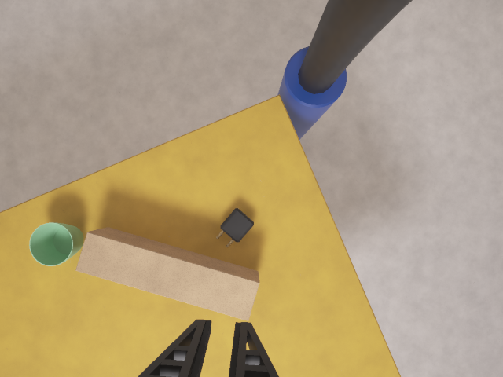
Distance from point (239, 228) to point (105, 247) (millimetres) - 175 mm
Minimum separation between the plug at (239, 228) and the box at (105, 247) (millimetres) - 22 mm
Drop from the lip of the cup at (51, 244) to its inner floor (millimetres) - 43 mm
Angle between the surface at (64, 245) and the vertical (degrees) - 90°
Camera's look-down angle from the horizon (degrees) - 89°
